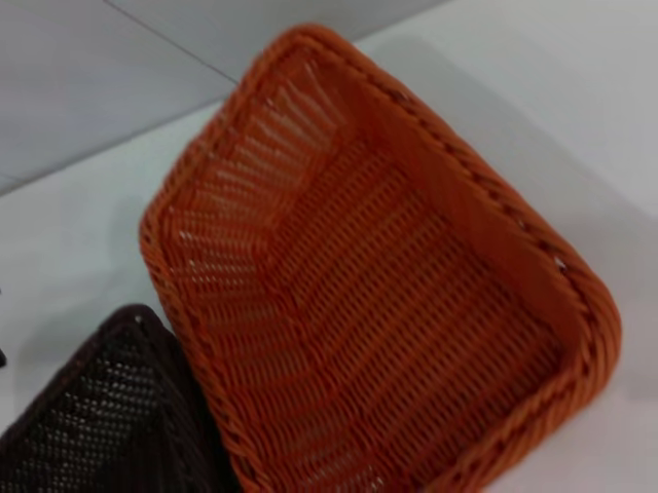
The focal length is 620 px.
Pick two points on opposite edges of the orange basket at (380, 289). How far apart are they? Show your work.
Physical size ≈ 20.7 cm
Opposite edges: (220, 432), (488, 165)
Apparent size = √((488 − 220)² + (432 − 165)²) = 378 px
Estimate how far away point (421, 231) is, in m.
0.403
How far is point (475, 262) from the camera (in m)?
0.375
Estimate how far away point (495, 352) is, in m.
0.357
